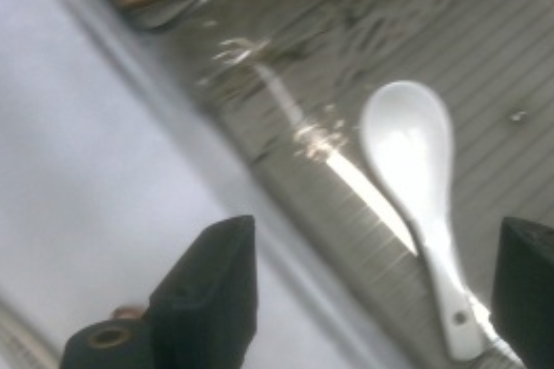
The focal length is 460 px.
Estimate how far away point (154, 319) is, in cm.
6.7
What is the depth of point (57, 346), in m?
0.228
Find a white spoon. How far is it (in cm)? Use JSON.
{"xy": [405, 121], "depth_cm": 22.5}
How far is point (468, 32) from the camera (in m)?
0.259
